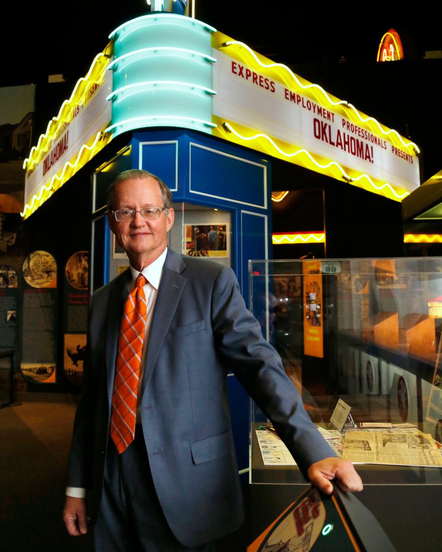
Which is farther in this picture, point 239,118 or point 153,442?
point 239,118

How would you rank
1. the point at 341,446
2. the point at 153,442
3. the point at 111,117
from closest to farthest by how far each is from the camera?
1. the point at 153,442
2. the point at 341,446
3. the point at 111,117

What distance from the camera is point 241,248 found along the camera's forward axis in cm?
443

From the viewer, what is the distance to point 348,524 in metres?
0.69

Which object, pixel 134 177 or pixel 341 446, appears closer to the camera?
pixel 134 177

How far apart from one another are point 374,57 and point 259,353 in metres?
8.82

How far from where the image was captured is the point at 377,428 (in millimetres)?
2099

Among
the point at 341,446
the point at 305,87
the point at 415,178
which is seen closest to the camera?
the point at 341,446

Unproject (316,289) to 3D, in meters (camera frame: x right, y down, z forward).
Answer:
(0.49, 0.07, 2.11)

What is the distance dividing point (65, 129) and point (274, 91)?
283cm

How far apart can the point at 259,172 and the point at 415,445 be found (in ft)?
11.1

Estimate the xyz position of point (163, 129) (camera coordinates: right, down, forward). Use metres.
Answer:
(-0.56, -1.41, 3.92)

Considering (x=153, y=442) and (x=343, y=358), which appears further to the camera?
(x=343, y=358)

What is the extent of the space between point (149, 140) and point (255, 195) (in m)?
1.32

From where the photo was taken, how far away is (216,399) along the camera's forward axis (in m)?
1.38

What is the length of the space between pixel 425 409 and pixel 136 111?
10.5 ft

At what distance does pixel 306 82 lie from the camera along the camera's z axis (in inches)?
183

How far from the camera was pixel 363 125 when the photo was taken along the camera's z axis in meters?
5.47

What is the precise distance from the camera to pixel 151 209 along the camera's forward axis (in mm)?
1446

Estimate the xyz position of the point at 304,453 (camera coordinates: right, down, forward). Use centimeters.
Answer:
(21, 46, 105)

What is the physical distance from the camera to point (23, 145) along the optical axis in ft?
25.1

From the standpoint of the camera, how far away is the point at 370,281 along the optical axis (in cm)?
208

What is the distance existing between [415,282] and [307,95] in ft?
11.0
